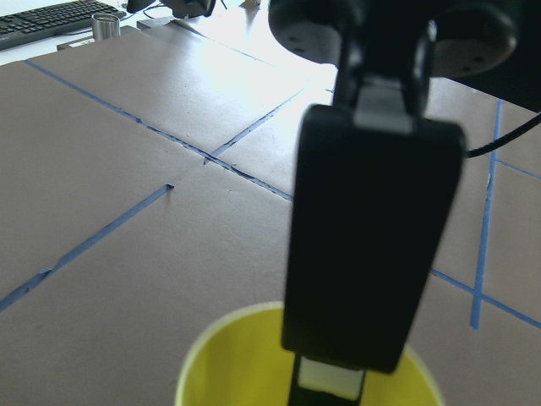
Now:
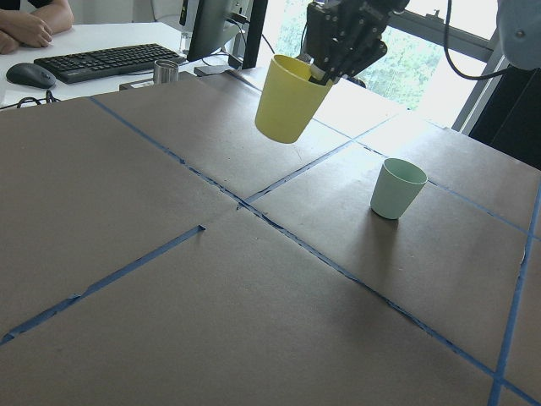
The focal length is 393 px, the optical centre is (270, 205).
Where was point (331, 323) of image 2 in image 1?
hidden
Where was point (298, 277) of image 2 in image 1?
[276, 223]
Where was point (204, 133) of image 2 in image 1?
[158, 88]
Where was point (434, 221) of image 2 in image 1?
hidden
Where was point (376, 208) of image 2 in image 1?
hidden
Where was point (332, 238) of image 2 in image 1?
hidden
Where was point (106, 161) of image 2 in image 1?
[56, 128]
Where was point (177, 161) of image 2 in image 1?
[134, 121]
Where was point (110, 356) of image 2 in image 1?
[94, 325]
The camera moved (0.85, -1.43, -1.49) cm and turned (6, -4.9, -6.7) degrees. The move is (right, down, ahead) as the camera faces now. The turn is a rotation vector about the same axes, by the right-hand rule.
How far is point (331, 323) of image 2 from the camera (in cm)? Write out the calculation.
Same point in image 1: hidden, so can't triangulate
Estimated depth: about 45.9 cm
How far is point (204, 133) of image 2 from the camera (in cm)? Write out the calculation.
Same point in image 1: (158, 88)
Lens distortion: small
Without the rotation = (158, 88) rotated by (-6, 4.9, 6.7) degrees = (207, 124)
Shift in y = 124 - 133 = -9 px, too small to triangulate
Estimated depth: about 75.3 cm
